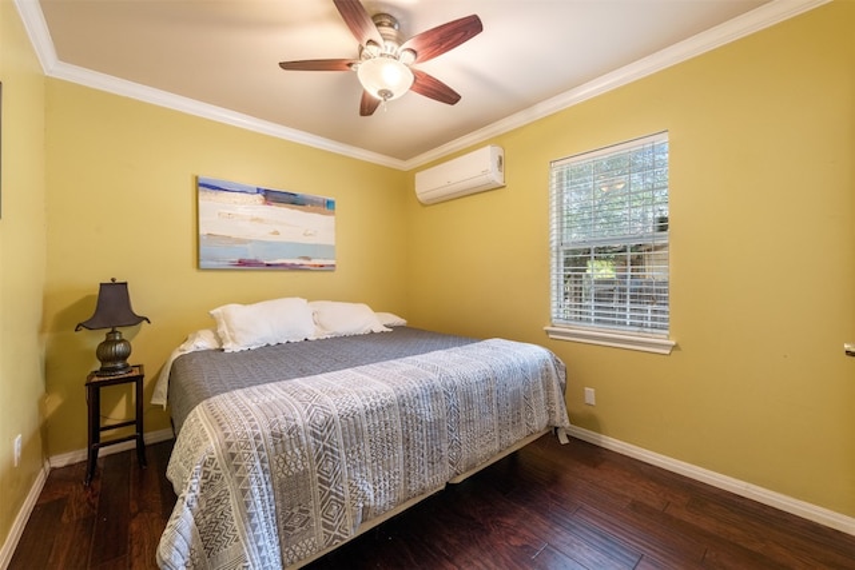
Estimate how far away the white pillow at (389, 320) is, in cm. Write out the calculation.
Edges: (378, 319), (406, 321)
Real size ≈ 27.4 cm
Size in pixels = √((406 - 378)² + (321 - 319)²) = 28 px
Focal length ≈ 350 px
Distance from the camera = focal length · real size / size in pixels = 350 · 27.4 / 28 = 342.5 cm
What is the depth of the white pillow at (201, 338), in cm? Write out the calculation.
Edges: (180, 346), (220, 342)
Real size ≈ 27.1 cm
Size in pixels = √((220 - 180)² + (346 - 342)²) = 40 px
Distance from the camera = focal length · real size / size in pixels = 350 · 27.1 / 40 = 237.1 cm
